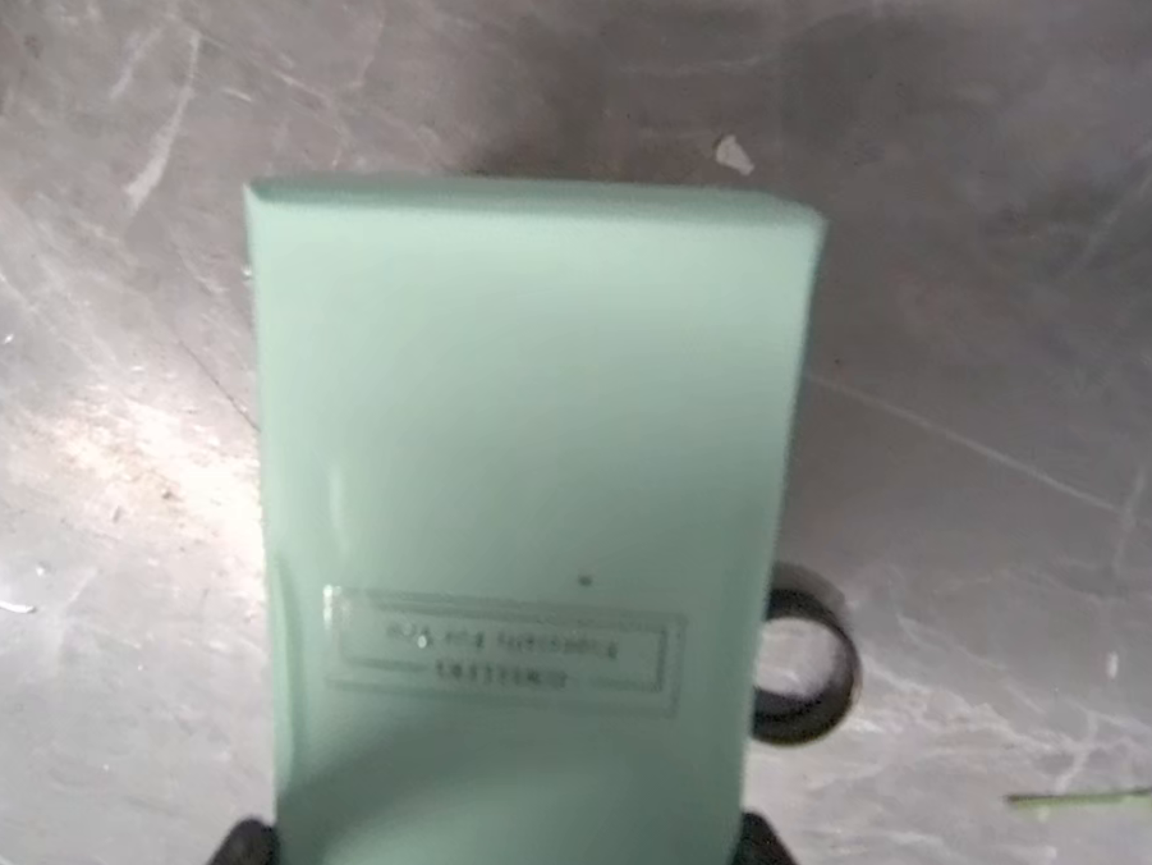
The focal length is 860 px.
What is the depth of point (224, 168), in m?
0.133
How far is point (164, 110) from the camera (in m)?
0.132
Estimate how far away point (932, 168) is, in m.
0.126
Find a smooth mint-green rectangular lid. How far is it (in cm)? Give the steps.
Position in the image: (524, 349)
Edge pixels: (266, 546), (764, 603)
Size in pixels = sqrt((764 - 266)**2 + (603 - 546)**2) = 501 px
Actual size ~ 4.6 cm
Depth = focal length * actual size / size in pixels = 860 * 4.6 / 501 = 7.9 cm
